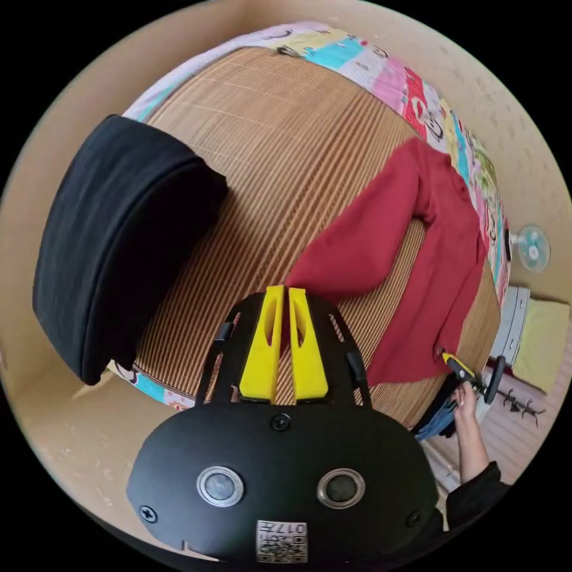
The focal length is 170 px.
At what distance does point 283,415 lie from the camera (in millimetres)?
48

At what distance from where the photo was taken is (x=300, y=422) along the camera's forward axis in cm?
4.6

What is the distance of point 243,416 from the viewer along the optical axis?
0.05 meters

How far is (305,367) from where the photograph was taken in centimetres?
7.2

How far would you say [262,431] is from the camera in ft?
0.14

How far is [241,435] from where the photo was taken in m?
0.04

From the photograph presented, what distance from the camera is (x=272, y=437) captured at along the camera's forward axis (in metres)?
0.04

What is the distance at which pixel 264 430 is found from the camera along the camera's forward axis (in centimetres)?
4.3
